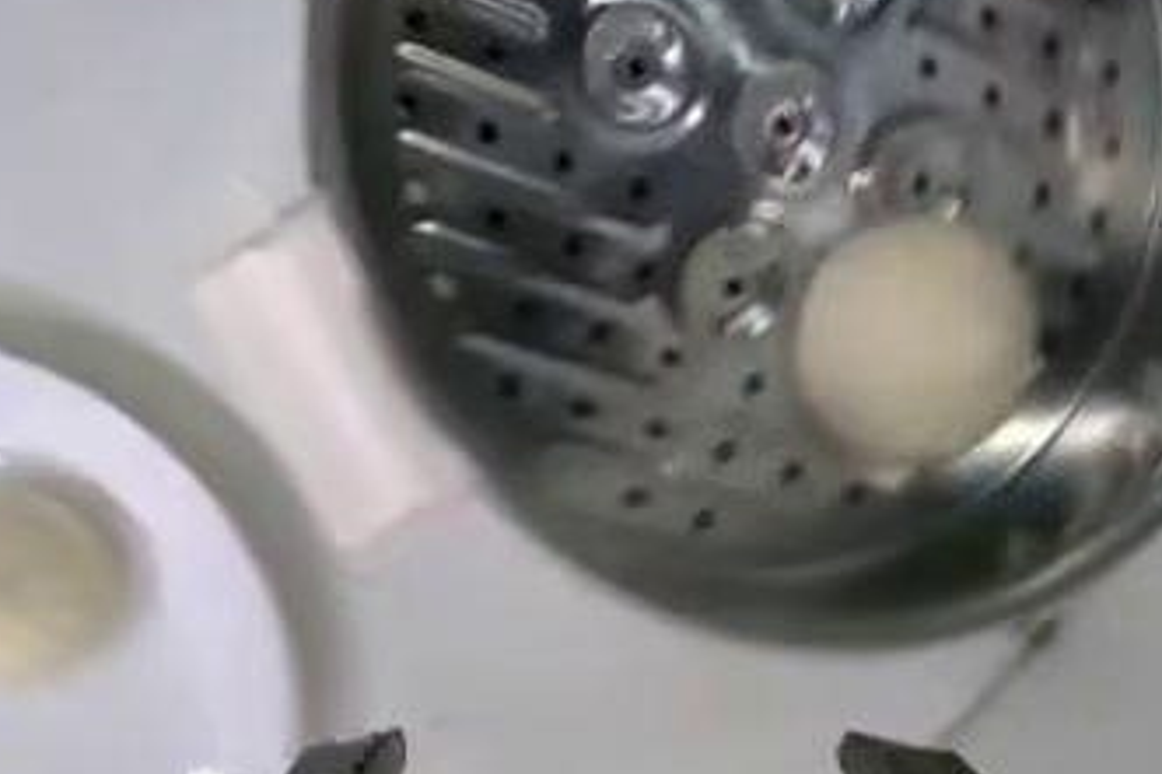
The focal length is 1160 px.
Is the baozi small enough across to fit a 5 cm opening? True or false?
False.
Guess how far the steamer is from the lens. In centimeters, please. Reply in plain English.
Estimated at 35.3 cm.
